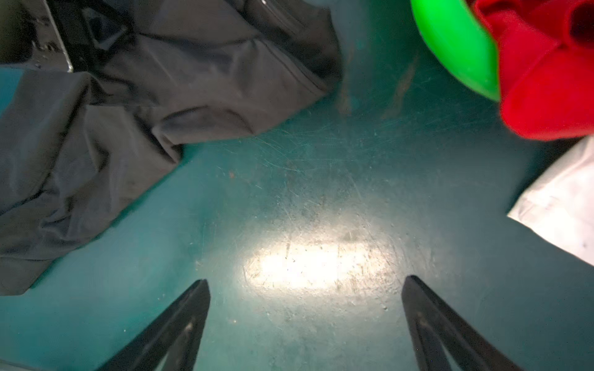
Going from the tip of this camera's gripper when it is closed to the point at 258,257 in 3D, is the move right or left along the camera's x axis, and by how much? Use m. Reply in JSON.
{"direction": "left", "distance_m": 0.040}

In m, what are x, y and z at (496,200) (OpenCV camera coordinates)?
(0.155, 0.017, 0.161)

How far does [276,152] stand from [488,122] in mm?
174

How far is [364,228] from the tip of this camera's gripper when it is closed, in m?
0.116

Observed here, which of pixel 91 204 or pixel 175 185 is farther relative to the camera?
pixel 91 204

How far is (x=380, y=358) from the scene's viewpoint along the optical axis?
0.198 metres

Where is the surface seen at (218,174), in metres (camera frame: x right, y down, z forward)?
(-0.087, -0.003, 0.230)

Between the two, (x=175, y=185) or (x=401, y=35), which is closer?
(x=401, y=35)

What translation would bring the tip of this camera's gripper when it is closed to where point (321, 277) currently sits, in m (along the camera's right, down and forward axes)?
(0.025, 0.043, 0.113)

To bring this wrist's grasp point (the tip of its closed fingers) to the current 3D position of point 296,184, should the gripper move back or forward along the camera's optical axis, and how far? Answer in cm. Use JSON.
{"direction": "forward", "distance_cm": 11.1}

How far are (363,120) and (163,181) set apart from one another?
238mm

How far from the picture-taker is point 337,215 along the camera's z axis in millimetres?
197

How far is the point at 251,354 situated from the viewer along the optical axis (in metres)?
0.242

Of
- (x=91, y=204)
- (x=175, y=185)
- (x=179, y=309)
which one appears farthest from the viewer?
(x=91, y=204)

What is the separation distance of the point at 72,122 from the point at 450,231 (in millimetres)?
448

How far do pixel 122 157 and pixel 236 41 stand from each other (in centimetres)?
19.0

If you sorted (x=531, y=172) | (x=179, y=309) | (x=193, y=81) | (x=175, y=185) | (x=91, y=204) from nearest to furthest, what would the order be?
1. (x=179, y=309)
2. (x=531, y=172)
3. (x=193, y=81)
4. (x=175, y=185)
5. (x=91, y=204)

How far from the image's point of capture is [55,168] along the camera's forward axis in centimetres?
29.2

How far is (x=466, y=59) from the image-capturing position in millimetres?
82

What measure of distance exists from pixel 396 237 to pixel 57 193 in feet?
1.465

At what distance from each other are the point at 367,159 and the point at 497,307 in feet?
0.498

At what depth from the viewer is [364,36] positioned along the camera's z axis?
0.579 ft

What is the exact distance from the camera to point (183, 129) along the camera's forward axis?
0.214 meters

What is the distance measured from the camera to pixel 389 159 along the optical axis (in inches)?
7.09

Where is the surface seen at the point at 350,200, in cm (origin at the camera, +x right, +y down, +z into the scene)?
(4.9, 2.0, 19.3)

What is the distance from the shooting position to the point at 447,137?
167 mm

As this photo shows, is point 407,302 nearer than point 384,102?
Yes
